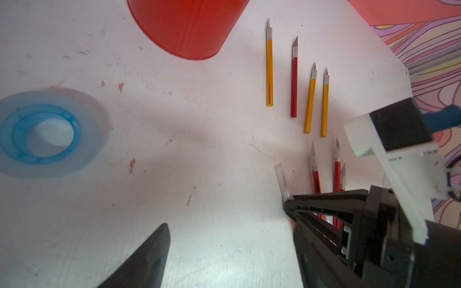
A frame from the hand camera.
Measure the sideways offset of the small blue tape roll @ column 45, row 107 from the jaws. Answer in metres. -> 0.116 m left, more or less.
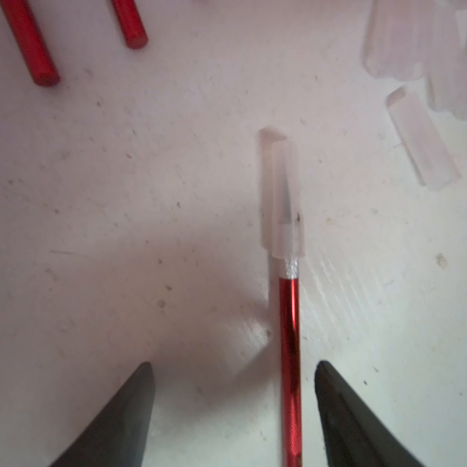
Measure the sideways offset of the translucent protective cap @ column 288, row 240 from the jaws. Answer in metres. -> 0.022 m right, more or less.
